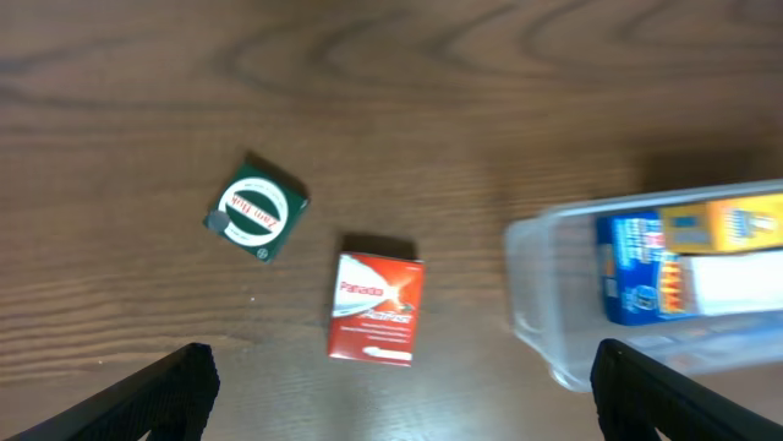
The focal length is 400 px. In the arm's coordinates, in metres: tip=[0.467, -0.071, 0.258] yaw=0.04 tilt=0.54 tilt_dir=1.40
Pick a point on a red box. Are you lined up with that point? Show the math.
Red box: at (379, 283)
Spot straight below the gripper: (356, 280)
Offset right in the picture ≈ 0.020 m
Offset up in the picture ≈ -0.003 m
Picture right, in the arm's axes = (cos(yaw), sin(yaw)) = (cos(0.04), sin(0.04)) = (0.999, 0.040)
Picture up, in the arm's axes = (-sin(yaw), cos(yaw)) = (-0.040, 0.999)
Move = offset right × picture right + offset up × picture up = 0.020 × (0.999, 0.040) + (-0.003) × (-0.040, 0.999) = (0.020, -0.002) m
Goal = tip + move = (0.467, -0.071) + (0.020, -0.002) = (0.487, -0.073) m
Distance to move = √(0.020² + (-0.002)²) = 0.02010 m
Lined up (within 0.02 m)? 0.02010 ≥ 0.02, so no
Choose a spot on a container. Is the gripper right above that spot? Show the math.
Container: at (705, 344)
Spot straight below the gripper: (356, 280)
Offset right in the picture ≈ 0.349 m
Offset up in the picture ≈ -0.065 m
Picture right, in the arm's axes = (cos(yaw), sin(yaw)) = (cos(0.04), sin(0.04)) = (0.999, 0.040)
Picture up, in the arm's axes = (-sin(yaw), cos(yaw)) = (-0.040, 0.999)
Move = offset right × picture right + offset up × picture up = 0.349 × (0.999, 0.040) + (-0.065) × (-0.040, 0.999) = (0.351, -0.051) m
Goal = tip + move = (0.467, -0.071) + (0.351, -0.051) = (0.818, -0.122) m
Distance to move = √(0.351² + (-0.051)²) = 0.355 m
Lined up (within 0.02 m)? 0.355 ≥ 0.02, so no
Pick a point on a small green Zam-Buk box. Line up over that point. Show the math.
Small green Zam-Buk box: at (257, 212)
Spot straight below the gripper: (356, 280)
Offset right in the picture ≈ -0.084 m
Offset up in the picture ≈ 0.056 m
Picture right, in the arm's axes = (cos(yaw), sin(yaw)) = (cos(0.04), sin(0.04)) = (0.999, 0.040)
Picture up, in the arm's axes = (-sin(yaw), cos(yaw)) = (-0.040, 0.999)
Move = offset right × picture right + offset up × picture up = -0.084 × (0.999, 0.040) + 0.056 × (-0.040, 0.999) = (-0.086, 0.053) m
Goal = tip + move = (0.467, -0.071) + (-0.086, 0.053) = (0.381, -0.018) m
Distance to move = √((-0.086)² + 0.053²) = 0.101 m
Lined up before moving (within 0.02 m)? 0.101 ≥ 0.02, so no
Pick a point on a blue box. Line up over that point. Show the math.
Blue box: at (640, 267)
Spot straight below the gripper: (356, 280)
Offset right in the picture ≈ 0.259 m
Offset up in the picture ≈ 0.013 m
Picture right, in the arm's axes = (cos(yaw), sin(yaw)) = (cos(0.04), sin(0.04)) = (0.999, 0.040)
Picture up, in the arm's axes = (-sin(yaw), cos(yaw)) = (-0.040, 0.999)
Move = offset right × picture right + offset up × picture up = 0.259 × (0.999, 0.040) + 0.013 × (-0.040, 0.999) = (0.258, 0.023) m
Goal = tip + move = (0.467, -0.071) + (0.258, 0.023) = (0.725, -0.048) m
Distance to move = √(0.258² + 0.023²) = 0.259 m
Lined up before moving (within 0.02 m)? 0.259 ≥ 0.02, so no
